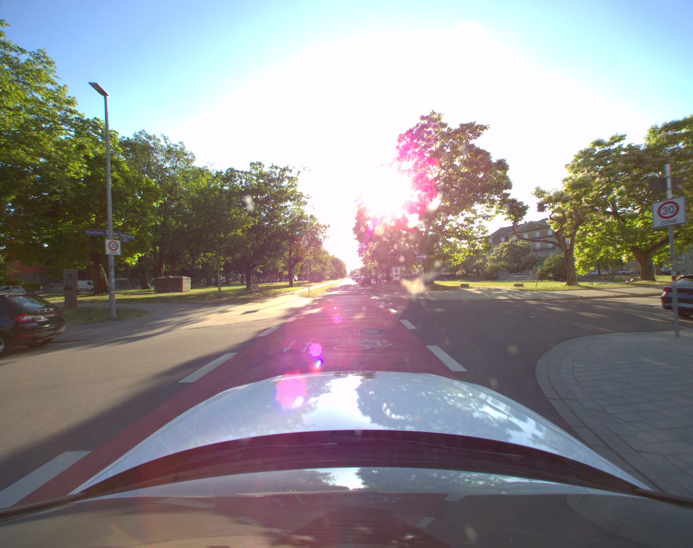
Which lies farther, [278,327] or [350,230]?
[350,230]

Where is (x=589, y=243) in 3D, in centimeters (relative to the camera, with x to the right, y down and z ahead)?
(2336, -281, 2547)

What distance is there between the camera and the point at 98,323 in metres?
9.39

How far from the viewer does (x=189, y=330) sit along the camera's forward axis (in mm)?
8368

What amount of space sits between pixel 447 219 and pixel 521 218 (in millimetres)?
7224

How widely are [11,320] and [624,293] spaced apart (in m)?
26.2

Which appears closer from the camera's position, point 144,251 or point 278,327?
point 278,327

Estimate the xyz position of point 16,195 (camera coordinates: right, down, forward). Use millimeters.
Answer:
(-15875, -3598, 12312)

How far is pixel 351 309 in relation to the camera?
11814 mm

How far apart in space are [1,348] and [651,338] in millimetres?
14171

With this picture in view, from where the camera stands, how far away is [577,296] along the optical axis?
49.4 feet

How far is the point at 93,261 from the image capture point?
21976 mm

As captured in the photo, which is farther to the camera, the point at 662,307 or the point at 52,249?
the point at 52,249

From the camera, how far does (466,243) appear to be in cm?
2701

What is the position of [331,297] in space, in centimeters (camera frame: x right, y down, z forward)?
(-160, 194, 2073)

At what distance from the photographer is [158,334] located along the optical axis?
786 cm

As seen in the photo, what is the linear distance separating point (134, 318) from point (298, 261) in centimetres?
2806

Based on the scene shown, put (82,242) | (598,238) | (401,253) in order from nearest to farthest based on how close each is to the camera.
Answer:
(82,242) → (598,238) → (401,253)

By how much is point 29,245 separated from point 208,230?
37.9 ft

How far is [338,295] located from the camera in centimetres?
2210

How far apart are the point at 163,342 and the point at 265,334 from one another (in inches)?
99.1

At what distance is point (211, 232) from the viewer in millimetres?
15913

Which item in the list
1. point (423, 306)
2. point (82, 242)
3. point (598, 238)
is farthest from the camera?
point (598, 238)
